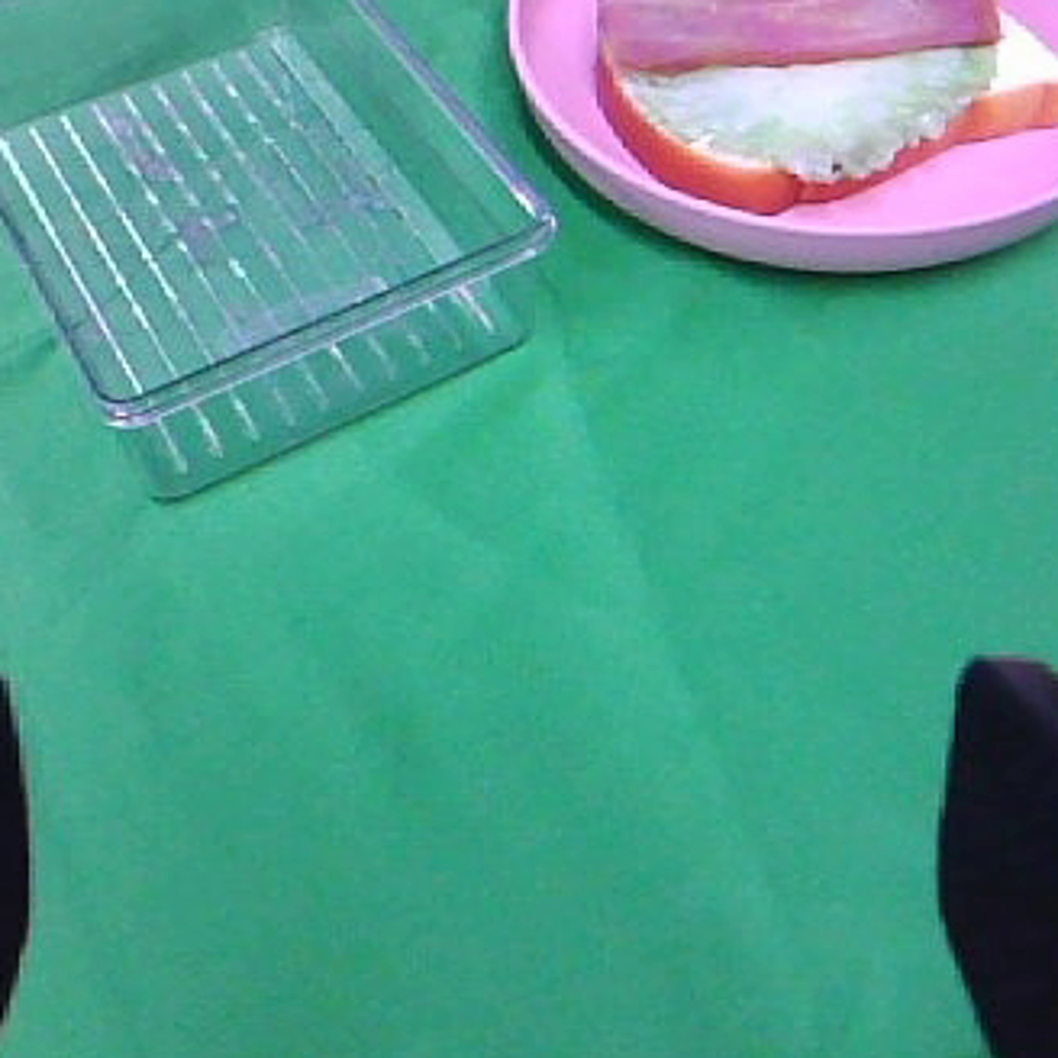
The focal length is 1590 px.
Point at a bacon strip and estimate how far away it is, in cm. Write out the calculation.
Position in the image: (666, 20)
Edges: (598, 23), (994, 3)
Size in the image = √((994 - 598)² + (23 - 3)²) = 397 px
Real size ≈ 12.7 cm
Depth = focal length · real size / size in the image = 1590 · 12.7 / 397 = 50.9 cm
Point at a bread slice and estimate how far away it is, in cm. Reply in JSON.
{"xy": [1033, 91], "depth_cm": 50.5}
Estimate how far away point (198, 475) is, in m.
0.436
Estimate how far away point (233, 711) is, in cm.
39.5
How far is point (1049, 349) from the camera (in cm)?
46.3
